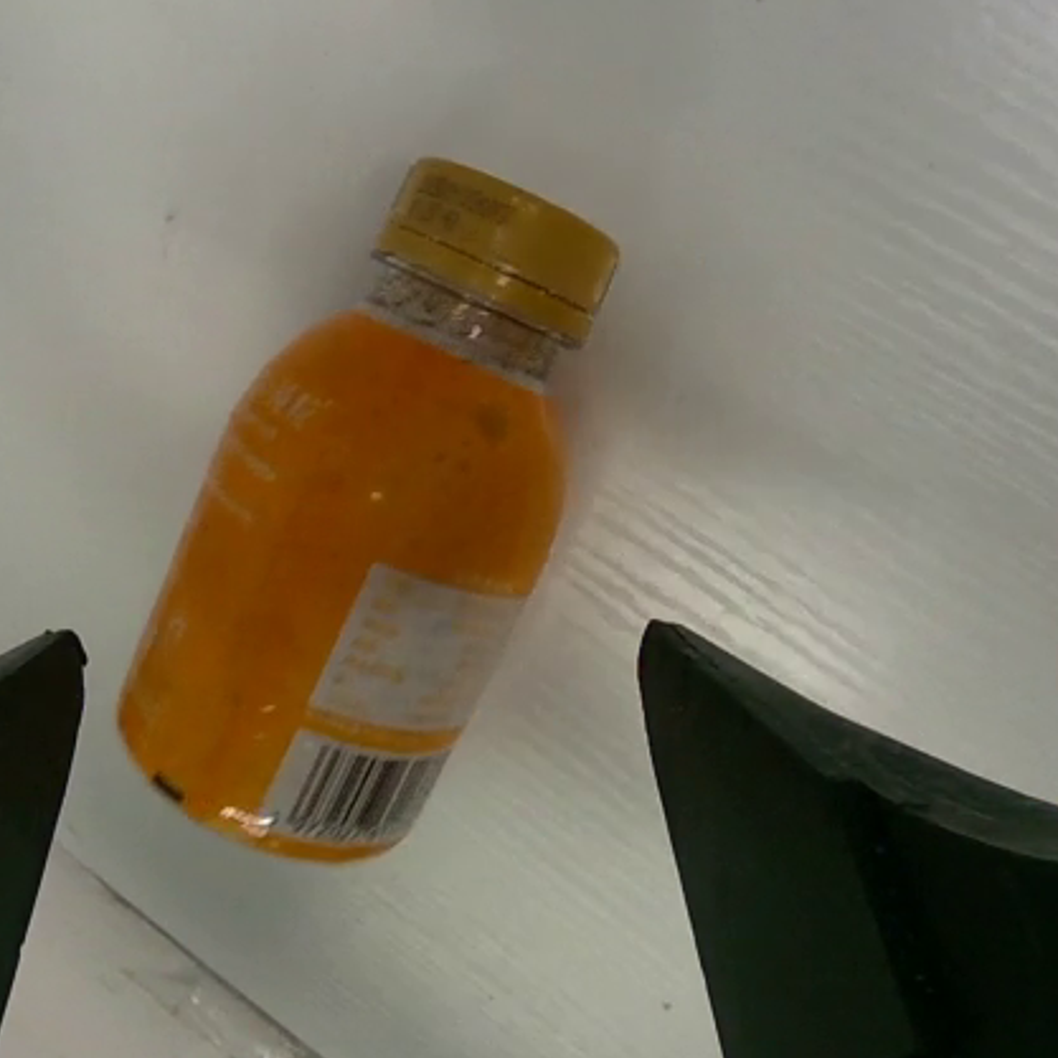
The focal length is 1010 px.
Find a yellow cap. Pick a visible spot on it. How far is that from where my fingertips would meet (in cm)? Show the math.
Where the fingertips would meet: pixel (360, 650), depth ≈ 14.9 cm
Yellow cap: pixel (473, 232), depth ≈ 16.0 cm
Forward = object depth − fingertip depth = 16.0 − 14.9 = 1.1 cm
Right of the fingertips ≈ 1.8 cm
Down from the fingertips ≈ -6.5 cm
Distance = √(forward² + right² + down²) = √(1.1² + 1.8² + (-6.5)²) = 6.8 cm
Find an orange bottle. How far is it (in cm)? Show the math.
Pixel: (366, 544)
Edge pixels: (223, 830), (529, 194)
Span in the image = √((529 − 223)² + (830 − 194)²) = 706 px
Real span ≈ 11.4 cm
Depth = focal length × real span ÷ span in the image = 1010 × 11.4 ÷ 706 = 16.3 cm
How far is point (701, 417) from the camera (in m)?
0.191
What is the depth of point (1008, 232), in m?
0.163
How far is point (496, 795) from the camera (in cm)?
23.8
